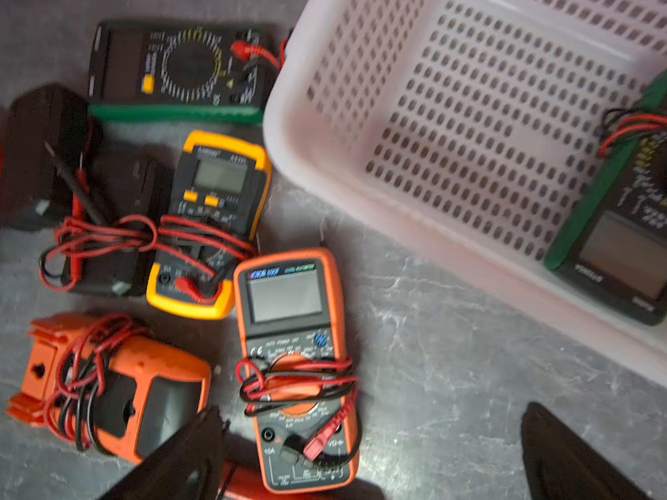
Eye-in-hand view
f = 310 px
Input: Based on the photo, which is farther from the gripper's fingertips: the orange rubber-cased rectangular multimeter at (x=287, y=286) or the green multimeter at (x=625, y=248)?
Output: the green multimeter
Input: Hey, quick one: is the orange-cased black-faced multimeter at (x=221, y=184) or the green-edged multimeter at (x=166, y=71) farther from the gripper's fingertips?
Output: the green-edged multimeter
